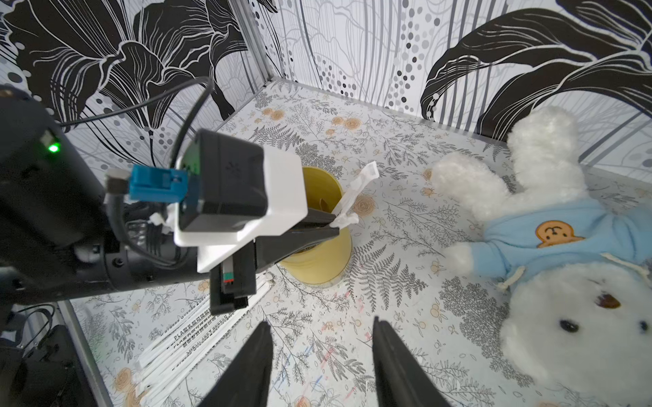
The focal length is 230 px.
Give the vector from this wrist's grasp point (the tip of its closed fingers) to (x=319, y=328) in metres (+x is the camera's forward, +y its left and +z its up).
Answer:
(0.245, 0.005, -0.123)

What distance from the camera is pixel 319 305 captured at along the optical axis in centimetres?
35.6

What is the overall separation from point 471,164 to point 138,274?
41.1cm

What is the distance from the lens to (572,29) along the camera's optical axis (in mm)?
313

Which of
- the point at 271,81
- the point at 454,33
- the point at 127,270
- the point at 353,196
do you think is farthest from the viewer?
the point at 271,81

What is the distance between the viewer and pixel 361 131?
1.750ft

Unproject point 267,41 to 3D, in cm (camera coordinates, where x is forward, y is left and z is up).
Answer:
(68.0, 16.4, 45.2)

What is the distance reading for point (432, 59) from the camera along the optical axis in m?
0.445

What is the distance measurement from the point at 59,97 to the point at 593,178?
995mm

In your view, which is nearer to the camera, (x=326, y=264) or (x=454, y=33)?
(x=326, y=264)

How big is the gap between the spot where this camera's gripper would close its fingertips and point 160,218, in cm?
11.9

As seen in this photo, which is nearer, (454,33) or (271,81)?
(454,33)

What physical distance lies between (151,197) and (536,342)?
1.167 ft

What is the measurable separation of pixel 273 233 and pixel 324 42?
1.968 feet

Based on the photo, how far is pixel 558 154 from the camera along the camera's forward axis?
292 mm

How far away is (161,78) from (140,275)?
60.9cm

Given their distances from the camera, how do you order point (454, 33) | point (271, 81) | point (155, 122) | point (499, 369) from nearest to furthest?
1. point (499, 369)
2. point (454, 33)
3. point (155, 122)
4. point (271, 81)

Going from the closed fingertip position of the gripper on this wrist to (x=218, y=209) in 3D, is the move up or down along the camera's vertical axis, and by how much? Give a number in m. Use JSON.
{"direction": "up", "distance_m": 0.049}

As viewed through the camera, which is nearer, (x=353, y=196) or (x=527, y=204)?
(x=353, y=196)

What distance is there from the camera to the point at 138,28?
0.498 metres

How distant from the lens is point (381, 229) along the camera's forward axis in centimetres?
40.0

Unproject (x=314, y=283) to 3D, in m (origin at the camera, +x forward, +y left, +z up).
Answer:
(0.325, 0.012, -0.106)

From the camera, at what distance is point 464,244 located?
31.5cm

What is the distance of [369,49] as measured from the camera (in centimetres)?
50.9

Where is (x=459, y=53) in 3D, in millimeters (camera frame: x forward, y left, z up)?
(412, -247, 253)

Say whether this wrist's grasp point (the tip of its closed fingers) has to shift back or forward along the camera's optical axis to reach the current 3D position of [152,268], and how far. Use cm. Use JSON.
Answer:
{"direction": "forward", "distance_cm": 5.0}

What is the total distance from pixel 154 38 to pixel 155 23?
29mm
